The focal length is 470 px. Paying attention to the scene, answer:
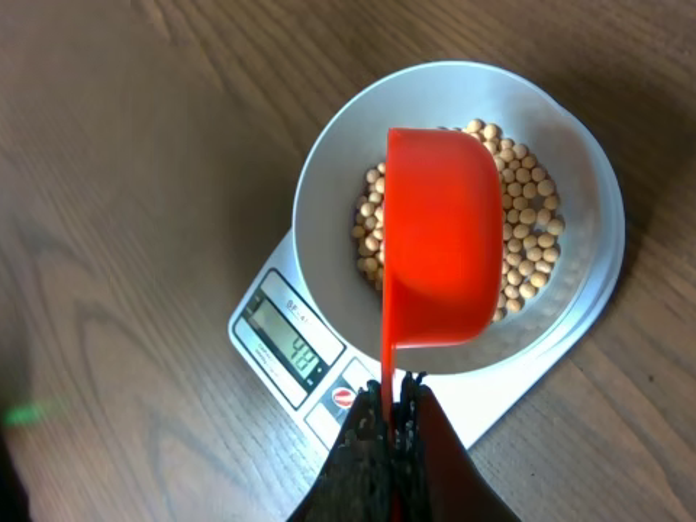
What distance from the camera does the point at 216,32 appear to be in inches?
13.47

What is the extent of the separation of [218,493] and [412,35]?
0.318 metres

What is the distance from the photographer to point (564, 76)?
232mm

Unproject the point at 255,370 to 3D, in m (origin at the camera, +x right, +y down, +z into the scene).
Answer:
(-0.056, 0.067, 0.293)

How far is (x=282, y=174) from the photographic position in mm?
310

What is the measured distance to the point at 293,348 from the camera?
0.914ft

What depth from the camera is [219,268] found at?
33.0cm

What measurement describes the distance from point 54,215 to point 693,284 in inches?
18.19

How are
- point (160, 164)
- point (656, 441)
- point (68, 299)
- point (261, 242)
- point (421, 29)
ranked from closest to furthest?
point (656, 441), point (421, 29), point (261, 242), point (160, 164), point (68, 299)

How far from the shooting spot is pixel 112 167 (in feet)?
1.264

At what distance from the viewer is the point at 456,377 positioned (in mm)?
165

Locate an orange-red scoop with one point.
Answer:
[440, 239]

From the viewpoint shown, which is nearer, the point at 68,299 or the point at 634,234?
the point at 634,234

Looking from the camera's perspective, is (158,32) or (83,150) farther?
(83,150)

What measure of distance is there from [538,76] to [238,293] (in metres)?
0.225

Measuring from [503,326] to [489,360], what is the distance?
33mm

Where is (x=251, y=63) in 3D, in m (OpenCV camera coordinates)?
(-0.066, -0.136, 0.326)

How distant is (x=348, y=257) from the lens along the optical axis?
0.219 metres
